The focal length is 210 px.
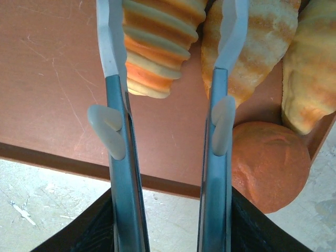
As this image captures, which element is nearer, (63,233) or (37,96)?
(63,233)

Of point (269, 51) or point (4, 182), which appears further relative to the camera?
point (4, 182)

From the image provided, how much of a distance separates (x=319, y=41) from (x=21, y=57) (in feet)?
0.789

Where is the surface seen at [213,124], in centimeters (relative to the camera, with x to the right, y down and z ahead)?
(1.7, 0.0, 7.7)

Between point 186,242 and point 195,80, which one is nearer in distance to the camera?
point 195,80

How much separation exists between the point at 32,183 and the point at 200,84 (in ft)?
0.651

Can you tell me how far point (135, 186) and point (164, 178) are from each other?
15.1 cm

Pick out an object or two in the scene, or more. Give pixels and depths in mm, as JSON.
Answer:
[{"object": "bun", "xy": [268, 163], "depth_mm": 175}, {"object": "ridged croissant", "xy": [158, 47], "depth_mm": 143}]

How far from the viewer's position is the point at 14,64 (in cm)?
17.4

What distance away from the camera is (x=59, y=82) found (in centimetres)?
18.2

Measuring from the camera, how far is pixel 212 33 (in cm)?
15.4

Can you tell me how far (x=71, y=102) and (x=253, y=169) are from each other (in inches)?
6.80

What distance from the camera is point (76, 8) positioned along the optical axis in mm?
166

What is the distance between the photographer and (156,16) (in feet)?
0.450

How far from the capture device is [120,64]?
94 millimetres

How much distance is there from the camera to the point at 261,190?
17.9 cm

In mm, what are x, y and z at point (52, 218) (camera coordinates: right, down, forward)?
(-128, 103, 225)

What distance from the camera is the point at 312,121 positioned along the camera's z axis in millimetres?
191
